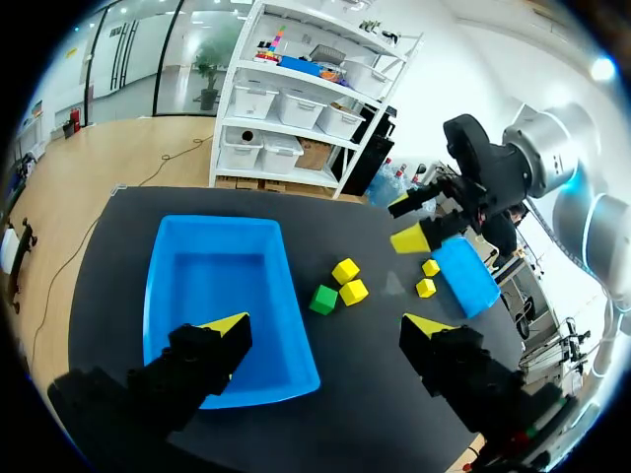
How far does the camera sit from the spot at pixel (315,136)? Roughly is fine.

Approximately 136cm.

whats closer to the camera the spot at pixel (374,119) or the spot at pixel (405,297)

The spot at pixel (405,297), by the look of it.

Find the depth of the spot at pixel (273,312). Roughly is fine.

The camera is 27cm from the spot at pixel (273,312).

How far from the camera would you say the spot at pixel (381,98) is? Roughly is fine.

Roughly 128cm.

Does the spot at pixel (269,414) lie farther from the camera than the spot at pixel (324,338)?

nope

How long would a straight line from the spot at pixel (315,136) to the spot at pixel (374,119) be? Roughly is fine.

Approximately 50cm.

